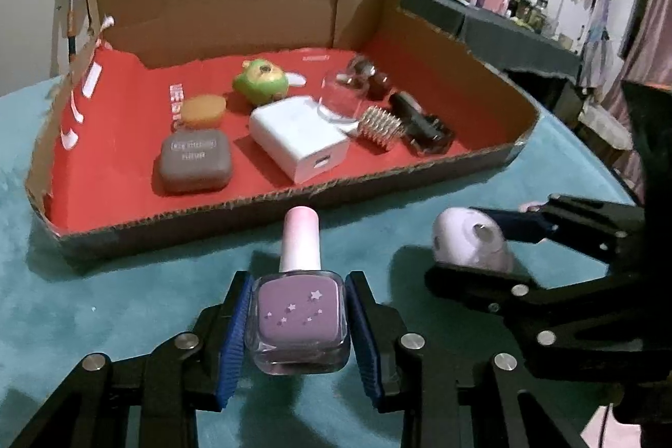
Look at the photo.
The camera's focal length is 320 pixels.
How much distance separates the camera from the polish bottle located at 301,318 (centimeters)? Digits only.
9.8
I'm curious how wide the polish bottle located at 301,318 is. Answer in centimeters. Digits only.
3.3
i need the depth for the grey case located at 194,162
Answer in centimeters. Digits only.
18.7
